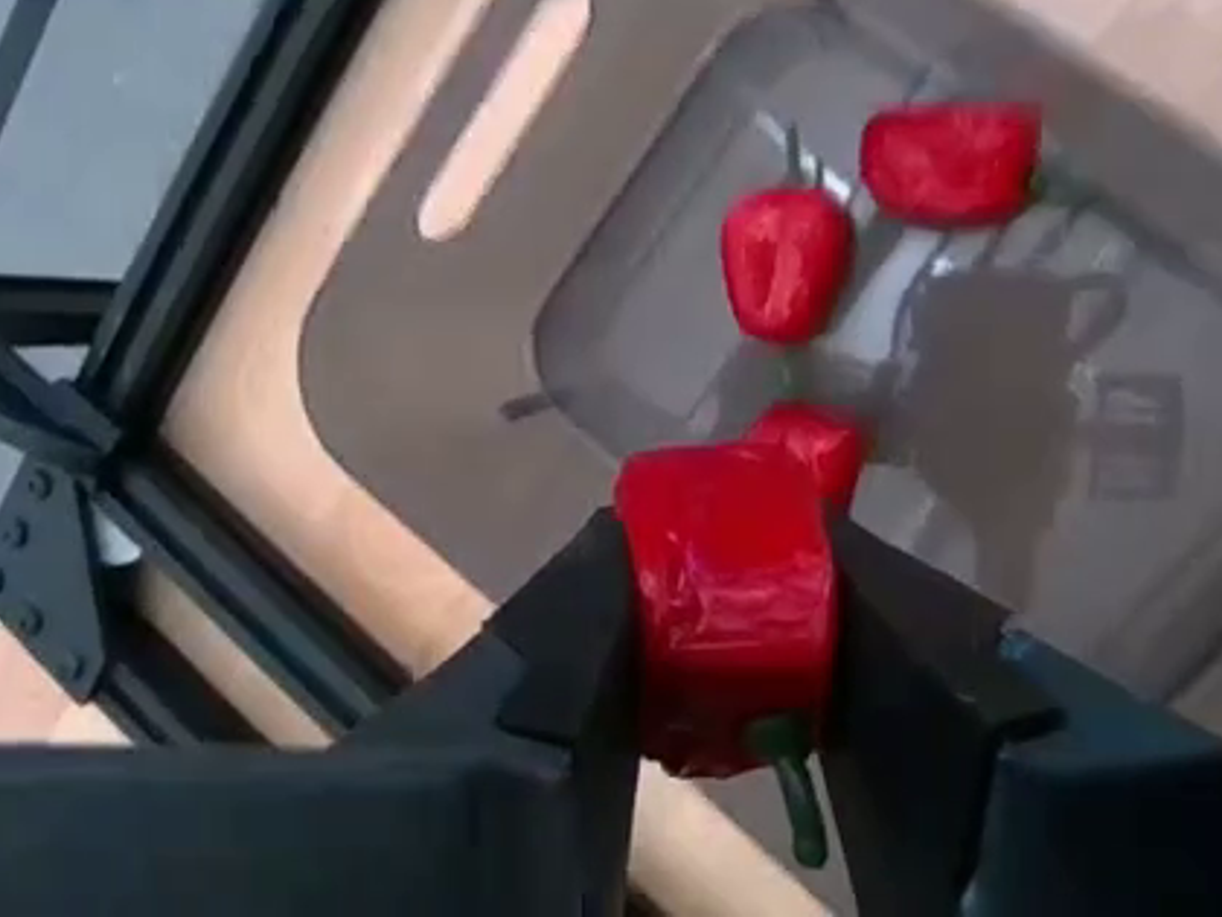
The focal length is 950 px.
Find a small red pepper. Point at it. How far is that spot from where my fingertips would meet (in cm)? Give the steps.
Where the fingertips would meet: pixel (718, 569), depth ≈ 11.0 cm
Small red pepper: pixel (827, 441), depth ≈ 20.8 cm
Ahead = object depth - fingertip depth = 20.8 - 11.0 = 9.8 cm
Right of the fingertips ≈ 3.3 cm
Down from the fingertips ≈ -1.1 cm
Distance = √(ahead² + right² + down²) = √(9.8² + 3.3² + (-1.1)²) = 10.4 cm
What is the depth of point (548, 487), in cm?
25.4
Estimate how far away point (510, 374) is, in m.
0.254
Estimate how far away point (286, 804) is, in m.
0.035
